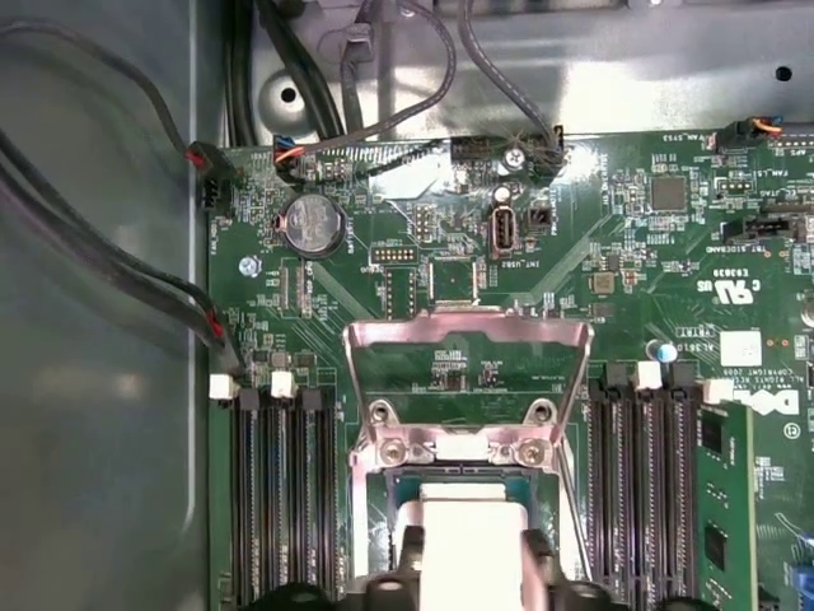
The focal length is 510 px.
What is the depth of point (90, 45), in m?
0.117
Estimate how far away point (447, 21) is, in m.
0.193
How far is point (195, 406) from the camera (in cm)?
17.5
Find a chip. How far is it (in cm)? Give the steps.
Location: (668, 190)
Opposite edges: (651, 193), (686, 193)
Size in the image = 686 - 651 = 35 px
True size ~ 1.1 cm
Distance from the camera = focal length * true size / size in the image = 510 * 1.1 / 35 = 16.0 cm
